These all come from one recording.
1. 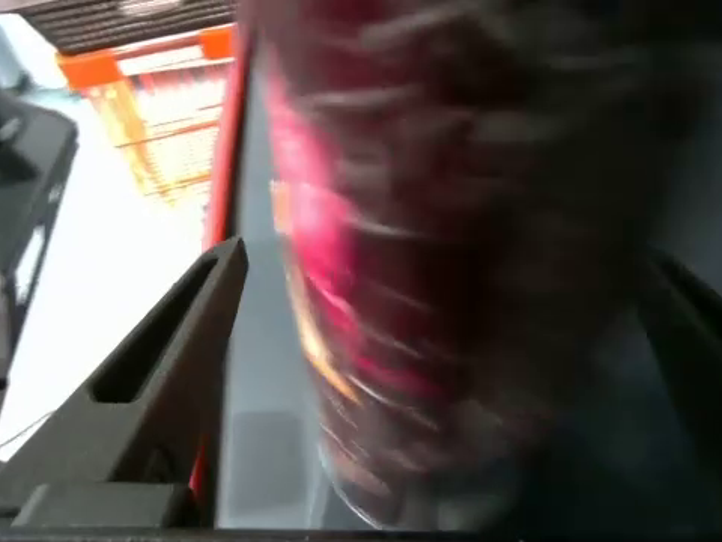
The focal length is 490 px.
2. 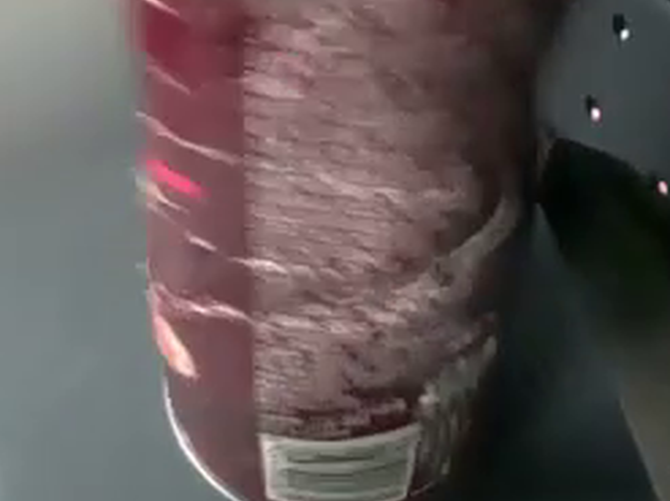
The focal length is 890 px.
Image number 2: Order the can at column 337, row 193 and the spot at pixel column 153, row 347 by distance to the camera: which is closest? can at column 337, row 193
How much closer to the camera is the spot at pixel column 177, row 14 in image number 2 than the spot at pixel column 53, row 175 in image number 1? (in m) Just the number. 0.377
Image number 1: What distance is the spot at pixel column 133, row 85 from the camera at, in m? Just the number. 0.726
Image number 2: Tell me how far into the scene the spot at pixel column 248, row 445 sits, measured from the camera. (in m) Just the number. 0.134
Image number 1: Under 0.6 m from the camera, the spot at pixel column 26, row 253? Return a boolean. True
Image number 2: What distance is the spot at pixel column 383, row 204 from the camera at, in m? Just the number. 0.094
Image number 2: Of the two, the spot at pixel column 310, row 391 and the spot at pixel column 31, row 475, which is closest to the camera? spot at pixel column 310, row 391
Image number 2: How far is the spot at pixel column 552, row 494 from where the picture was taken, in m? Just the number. 0.187
